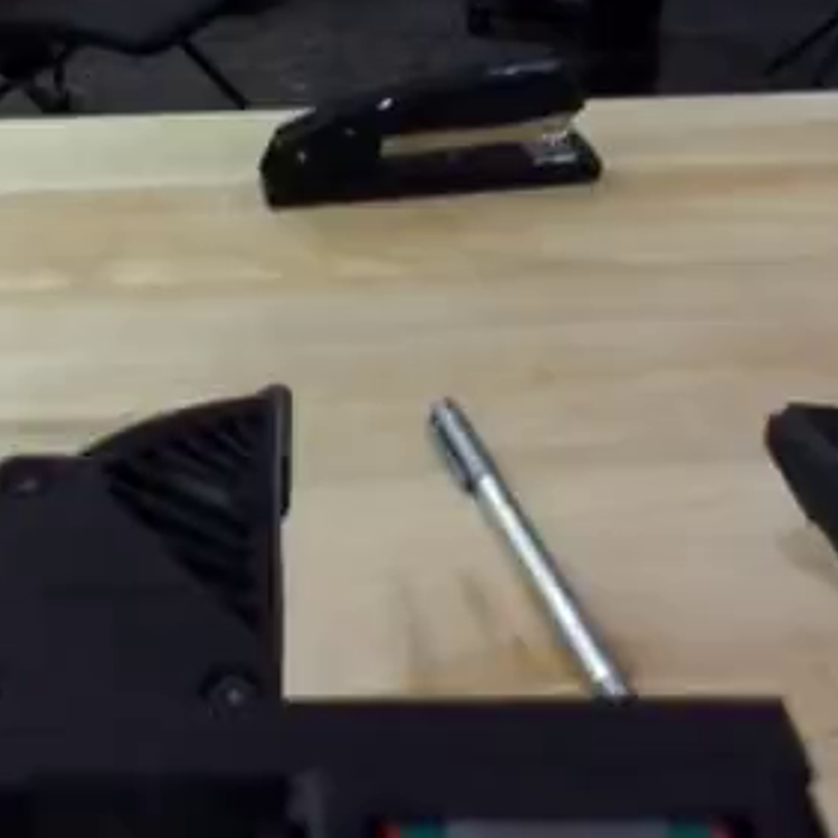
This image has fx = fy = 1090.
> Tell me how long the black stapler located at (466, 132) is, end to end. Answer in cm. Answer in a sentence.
The real-world length of the black stapler located at (466, 132) comes to approximately 16 cm.
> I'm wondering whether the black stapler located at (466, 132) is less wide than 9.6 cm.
Yes.
